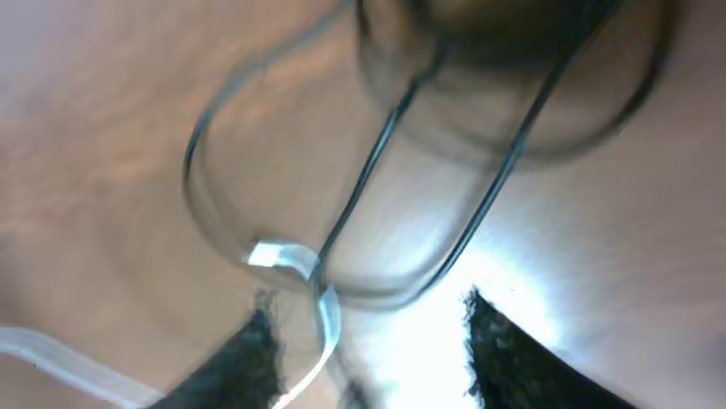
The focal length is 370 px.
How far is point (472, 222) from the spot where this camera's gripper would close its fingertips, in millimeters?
122

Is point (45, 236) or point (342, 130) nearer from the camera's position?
point (342, 130)

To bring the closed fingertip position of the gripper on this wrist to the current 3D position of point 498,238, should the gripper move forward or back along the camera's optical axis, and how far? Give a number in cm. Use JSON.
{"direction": "forward", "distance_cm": 10.0}

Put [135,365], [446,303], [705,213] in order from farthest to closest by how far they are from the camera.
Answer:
[135,365]
[446,303]
[705,213]

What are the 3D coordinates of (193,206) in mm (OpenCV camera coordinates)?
(-120, 2, 265)

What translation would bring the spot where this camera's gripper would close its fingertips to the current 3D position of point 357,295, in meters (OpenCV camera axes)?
(-0.001, 0.024, 0.138)

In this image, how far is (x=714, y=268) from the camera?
165 millimetres

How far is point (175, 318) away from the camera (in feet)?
0.972

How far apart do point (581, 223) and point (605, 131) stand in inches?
1.76

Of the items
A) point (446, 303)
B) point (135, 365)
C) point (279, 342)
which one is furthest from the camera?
point (135, 365)

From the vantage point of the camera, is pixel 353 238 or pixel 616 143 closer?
pixel 616 143

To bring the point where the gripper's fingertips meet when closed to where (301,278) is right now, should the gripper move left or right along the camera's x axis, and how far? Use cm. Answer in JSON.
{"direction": "left", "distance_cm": 3.9}

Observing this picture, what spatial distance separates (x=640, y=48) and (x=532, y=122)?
51 millimetres

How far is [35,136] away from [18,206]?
3.07 inches

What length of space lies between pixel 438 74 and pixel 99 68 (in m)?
0.250

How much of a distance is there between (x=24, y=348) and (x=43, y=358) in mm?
30

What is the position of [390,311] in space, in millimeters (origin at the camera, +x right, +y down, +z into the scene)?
(19, 67, 226)

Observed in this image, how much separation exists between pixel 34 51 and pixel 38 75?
1.8 cm

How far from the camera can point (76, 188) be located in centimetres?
30.7

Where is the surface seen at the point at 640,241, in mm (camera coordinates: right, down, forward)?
(133, 18, 172)

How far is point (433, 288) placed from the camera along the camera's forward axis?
21.3 cm

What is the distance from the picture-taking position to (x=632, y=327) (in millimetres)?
181

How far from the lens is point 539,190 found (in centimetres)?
18.3

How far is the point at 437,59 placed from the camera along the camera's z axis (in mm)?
188

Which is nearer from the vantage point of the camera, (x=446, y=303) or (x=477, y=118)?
(x=477, y=118)

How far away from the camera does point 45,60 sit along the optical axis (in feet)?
0.947

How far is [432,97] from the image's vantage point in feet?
0.631
